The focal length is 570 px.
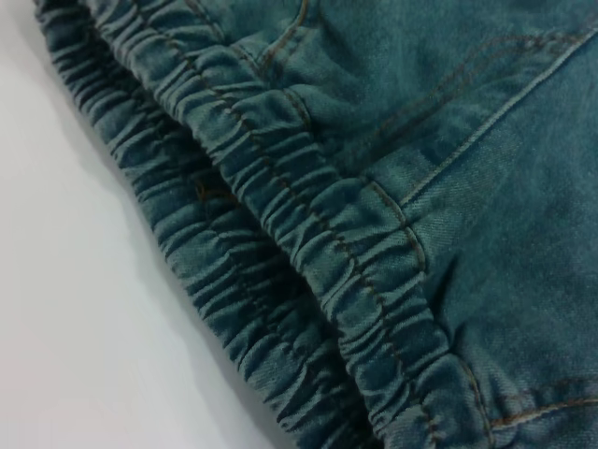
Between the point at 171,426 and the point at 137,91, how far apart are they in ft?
0.379

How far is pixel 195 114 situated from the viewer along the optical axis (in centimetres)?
19.8

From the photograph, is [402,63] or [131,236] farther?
[402,63]

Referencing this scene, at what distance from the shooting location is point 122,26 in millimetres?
204

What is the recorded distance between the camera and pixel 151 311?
0.187 m

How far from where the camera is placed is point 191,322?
0.189 metres

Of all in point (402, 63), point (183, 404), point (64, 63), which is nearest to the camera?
point (183, 404)

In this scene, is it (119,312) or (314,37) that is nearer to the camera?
(119,312)

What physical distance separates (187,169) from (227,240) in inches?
1.18

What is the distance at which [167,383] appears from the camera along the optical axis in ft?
0.588

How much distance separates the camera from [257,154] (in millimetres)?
195

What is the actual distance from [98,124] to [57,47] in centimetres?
3.3

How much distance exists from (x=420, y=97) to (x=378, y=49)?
0.087 feet

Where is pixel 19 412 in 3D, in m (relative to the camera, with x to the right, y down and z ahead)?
(-0.078, 0.053, 0.164)

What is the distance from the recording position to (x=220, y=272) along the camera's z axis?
0.183 metres

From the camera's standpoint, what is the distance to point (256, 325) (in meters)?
0.180

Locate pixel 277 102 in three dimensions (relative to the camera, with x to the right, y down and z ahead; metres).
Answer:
(-0.006, -0.045, 0.207)

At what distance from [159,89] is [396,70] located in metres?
0.097

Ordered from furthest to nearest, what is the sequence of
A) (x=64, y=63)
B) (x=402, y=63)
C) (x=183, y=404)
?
(x=402, y=63) → (x=64, y=63) → (x=183, y=404)

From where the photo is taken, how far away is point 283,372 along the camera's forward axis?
6.86 inches

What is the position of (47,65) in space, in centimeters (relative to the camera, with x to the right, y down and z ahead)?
(-9.1, -6.0, 21.4)

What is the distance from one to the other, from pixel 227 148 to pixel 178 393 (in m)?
0.082

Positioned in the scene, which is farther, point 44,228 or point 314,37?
point 314,37
